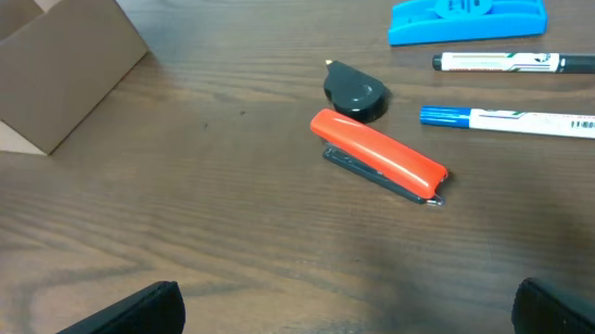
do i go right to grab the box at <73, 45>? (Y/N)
N

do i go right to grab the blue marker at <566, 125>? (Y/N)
Y

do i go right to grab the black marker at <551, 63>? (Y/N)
Y

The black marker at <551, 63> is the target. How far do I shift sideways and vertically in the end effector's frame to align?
6.6 in right; 1.5 in up

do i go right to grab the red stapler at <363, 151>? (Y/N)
Y

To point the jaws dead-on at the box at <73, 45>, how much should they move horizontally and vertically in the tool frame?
11.6 in left; 1.8 in up

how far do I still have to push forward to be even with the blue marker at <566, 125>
6.5 in

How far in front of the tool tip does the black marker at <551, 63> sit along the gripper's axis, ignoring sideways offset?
8.9 in

